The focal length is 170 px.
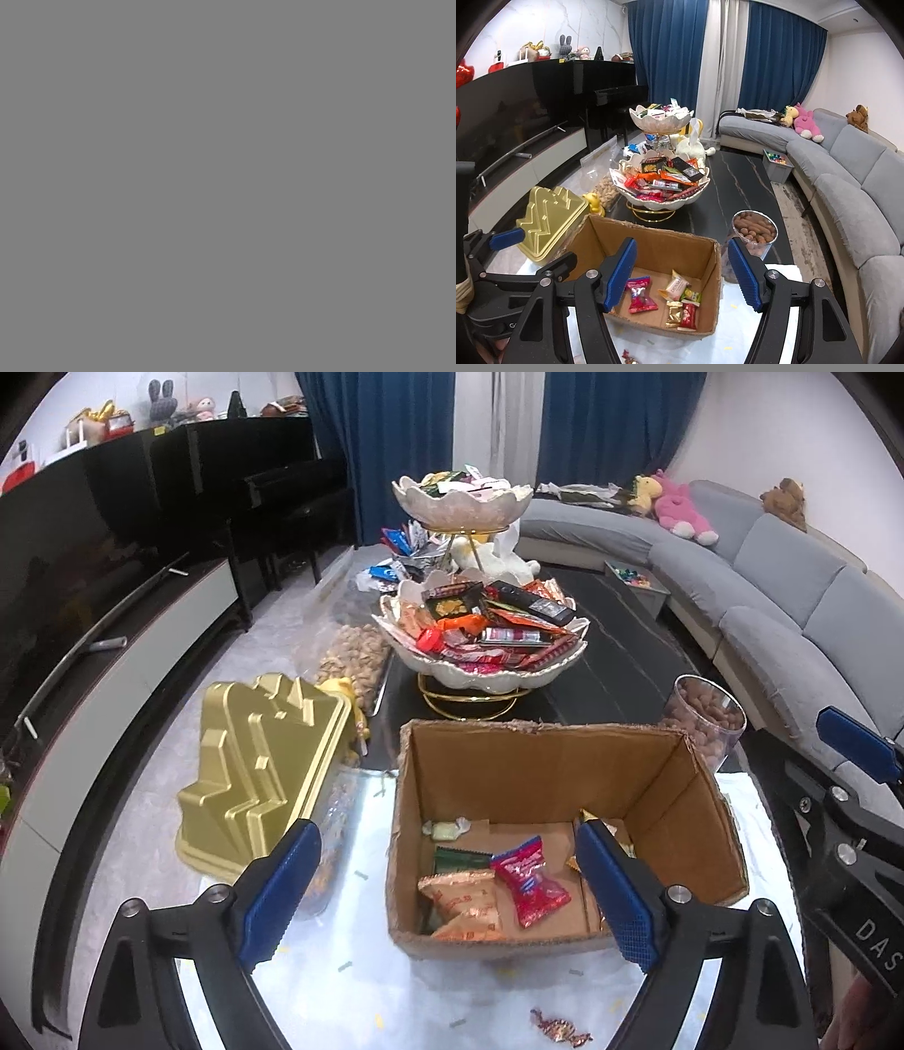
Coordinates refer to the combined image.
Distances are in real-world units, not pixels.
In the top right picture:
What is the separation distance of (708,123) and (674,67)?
953 mm

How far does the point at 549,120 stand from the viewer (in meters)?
1.165

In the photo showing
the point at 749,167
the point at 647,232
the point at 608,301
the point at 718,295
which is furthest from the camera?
the point at 749,167

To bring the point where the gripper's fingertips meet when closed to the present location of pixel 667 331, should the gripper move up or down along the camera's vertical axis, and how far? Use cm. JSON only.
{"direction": "down", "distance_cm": 12.1}

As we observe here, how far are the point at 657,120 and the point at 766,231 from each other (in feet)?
1.232

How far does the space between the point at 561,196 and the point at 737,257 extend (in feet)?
1.288

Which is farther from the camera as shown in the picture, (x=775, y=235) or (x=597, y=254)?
(x=597, y=254)

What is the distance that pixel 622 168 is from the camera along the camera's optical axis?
510mm

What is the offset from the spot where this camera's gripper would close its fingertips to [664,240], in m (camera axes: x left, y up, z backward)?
(0.031, -0.042, -0.146)

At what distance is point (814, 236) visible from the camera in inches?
37.81

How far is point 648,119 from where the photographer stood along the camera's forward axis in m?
0.426

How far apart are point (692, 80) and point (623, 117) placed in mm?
1097

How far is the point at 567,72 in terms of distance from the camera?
107.7 cm

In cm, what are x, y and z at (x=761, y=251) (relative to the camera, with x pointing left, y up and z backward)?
(-14.3, -10.7, -28.0)

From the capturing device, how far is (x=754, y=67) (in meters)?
1.775

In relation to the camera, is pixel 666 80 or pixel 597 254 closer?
pixel 597 254

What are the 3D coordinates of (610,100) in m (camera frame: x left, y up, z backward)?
(0.733, 0.944, -1.467)

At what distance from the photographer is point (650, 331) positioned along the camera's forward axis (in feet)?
0.697

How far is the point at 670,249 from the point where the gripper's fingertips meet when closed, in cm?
17.2

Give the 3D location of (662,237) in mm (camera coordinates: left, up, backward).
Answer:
(32, -72, -272)

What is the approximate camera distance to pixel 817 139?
150.8 cm

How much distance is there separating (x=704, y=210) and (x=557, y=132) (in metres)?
1.639

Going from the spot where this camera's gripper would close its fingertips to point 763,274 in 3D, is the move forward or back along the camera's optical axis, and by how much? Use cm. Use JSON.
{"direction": "back", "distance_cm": 5.6}

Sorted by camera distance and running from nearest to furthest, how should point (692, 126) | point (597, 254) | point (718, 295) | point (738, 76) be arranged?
point (718, 295), point (597, 254), point (692, 126), point (738, 76)

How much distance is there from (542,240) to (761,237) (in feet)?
1.471

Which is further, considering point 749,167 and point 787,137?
point 787,137

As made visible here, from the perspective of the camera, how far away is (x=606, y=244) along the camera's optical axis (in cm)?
32.0
